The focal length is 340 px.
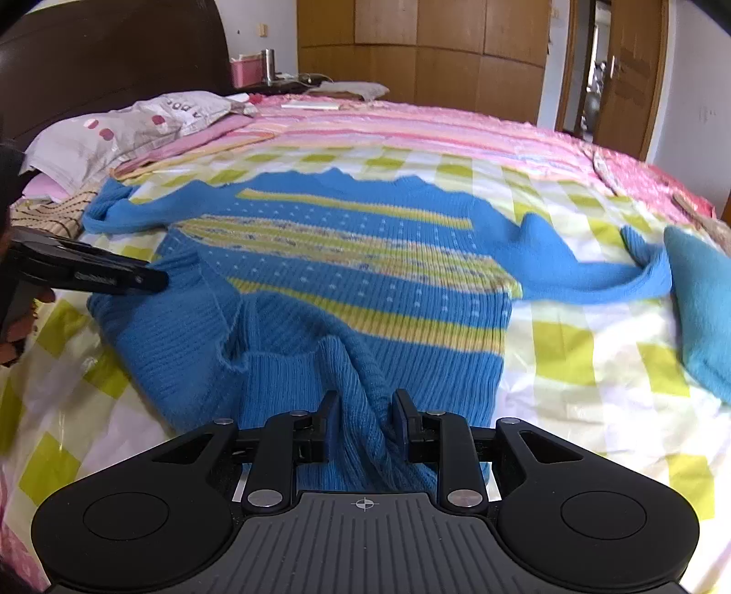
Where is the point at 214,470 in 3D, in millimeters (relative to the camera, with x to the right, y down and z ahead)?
(-33, 33, 63)

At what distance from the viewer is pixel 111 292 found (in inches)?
7.15

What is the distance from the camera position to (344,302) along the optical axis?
0.840 ft

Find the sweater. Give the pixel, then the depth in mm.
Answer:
(366, 256), 299 mm

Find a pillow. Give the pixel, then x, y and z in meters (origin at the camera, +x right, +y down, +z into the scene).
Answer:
[137,128], at (-0.521, -0.426, 0.559)

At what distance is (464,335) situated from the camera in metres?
0.232

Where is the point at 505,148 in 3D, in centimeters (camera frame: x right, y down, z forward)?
(32.1, -38.5, 67.4)

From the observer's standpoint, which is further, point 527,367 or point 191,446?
point 527,367

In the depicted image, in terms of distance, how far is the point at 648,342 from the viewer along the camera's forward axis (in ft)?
0.757

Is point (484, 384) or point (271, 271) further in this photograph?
point (271, 271)

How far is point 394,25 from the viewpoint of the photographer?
1592 mm

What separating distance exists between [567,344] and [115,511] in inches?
11.00

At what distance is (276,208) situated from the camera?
0.366 m

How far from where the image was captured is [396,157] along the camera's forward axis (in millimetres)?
529

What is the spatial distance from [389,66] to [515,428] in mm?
2400

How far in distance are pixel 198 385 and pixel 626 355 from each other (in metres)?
0.308

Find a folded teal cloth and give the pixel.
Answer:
[704,311]

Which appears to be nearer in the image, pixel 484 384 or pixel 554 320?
pixel 484 384

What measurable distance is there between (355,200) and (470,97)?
6.705 ft

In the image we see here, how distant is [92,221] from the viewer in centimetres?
33.9
